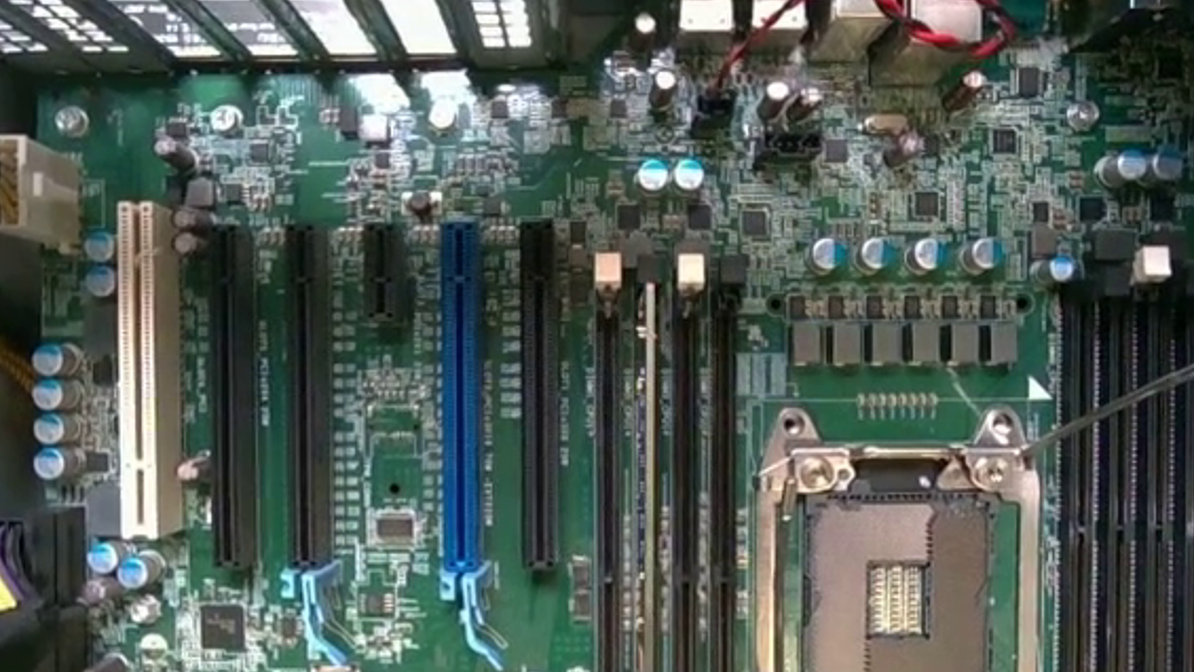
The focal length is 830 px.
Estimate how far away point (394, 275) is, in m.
0.217
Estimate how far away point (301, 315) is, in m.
0.218
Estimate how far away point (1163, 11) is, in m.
0.198
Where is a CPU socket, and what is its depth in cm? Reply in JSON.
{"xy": [897, 599], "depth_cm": 22.3}
